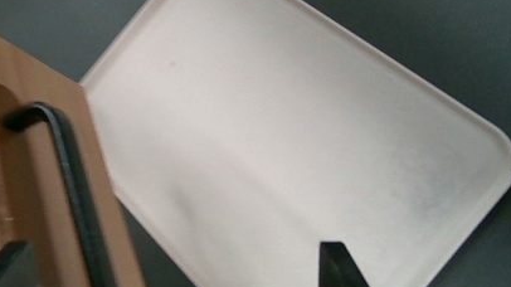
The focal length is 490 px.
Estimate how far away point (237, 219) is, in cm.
44.8
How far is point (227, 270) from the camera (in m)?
0.440
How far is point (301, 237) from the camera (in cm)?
42.3
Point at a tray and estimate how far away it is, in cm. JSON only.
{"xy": [263, 136], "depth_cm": 46.0}
